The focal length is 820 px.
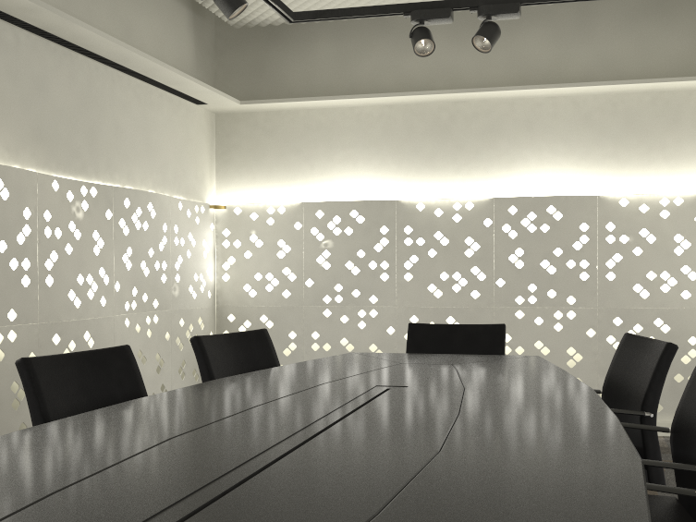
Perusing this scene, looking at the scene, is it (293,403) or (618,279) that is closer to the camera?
(293,403)

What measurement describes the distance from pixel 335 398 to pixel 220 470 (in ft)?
2.47

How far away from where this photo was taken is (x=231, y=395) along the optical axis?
2131 mm

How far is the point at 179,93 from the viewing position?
4.89m

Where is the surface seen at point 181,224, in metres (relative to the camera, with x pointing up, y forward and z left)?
(0.21, 4.90, 0.98)

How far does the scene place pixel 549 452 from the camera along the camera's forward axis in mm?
1427

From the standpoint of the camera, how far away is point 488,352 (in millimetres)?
3342

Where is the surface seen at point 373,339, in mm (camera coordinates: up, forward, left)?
(-485, 5040, -160)

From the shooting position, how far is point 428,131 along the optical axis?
16.7 ft

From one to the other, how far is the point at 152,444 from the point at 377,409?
22.0 inches

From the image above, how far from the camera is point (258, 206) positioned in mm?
5270

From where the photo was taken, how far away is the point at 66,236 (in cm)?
380

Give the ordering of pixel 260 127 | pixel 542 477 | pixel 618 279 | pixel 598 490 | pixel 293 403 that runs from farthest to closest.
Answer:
pixel 260 127 > pixel 618 279 > pixel 293 403 > pixel 542 477 > pixel 598 490

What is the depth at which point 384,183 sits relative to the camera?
517cm

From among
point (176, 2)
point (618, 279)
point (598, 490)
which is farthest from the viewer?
point (176, 2)

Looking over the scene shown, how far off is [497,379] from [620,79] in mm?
3017

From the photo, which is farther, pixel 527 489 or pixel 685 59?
pixel 685 59

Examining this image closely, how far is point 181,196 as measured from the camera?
502 cm

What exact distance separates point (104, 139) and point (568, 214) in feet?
8.47

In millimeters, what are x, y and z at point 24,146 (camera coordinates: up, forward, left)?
(494, 3624, 1394)

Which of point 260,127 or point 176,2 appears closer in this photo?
point 176,2

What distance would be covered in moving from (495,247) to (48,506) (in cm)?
394

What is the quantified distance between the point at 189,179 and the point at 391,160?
1.26 metres
